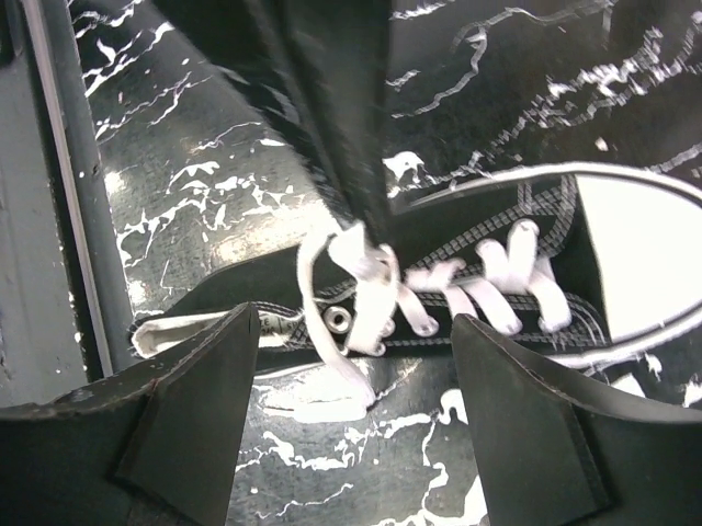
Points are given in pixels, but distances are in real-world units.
From the spot at x=667, y=92, how far is the spot at x=599, y=393? No need to be exact. -> 8 in
Estimate the distance between the camera and the spot at x=348, y=170. No need to be exact. -> 4 in
please estimate depth for the spot at x=464, y=49
No need to be exact. -> 9 in
Say how far the spot at x=464, y=49 is from the spot at x=414, y=163. No need to be exact. -> 3 in
How far off is the spot at x=412, y=285 from whoever took this picture? No need to be exact. -> 7 in
Given the spot at x=599, y=393 and the spot at x=414, y=163, return the one farther from the camera. -> the spot at x=414, y=163
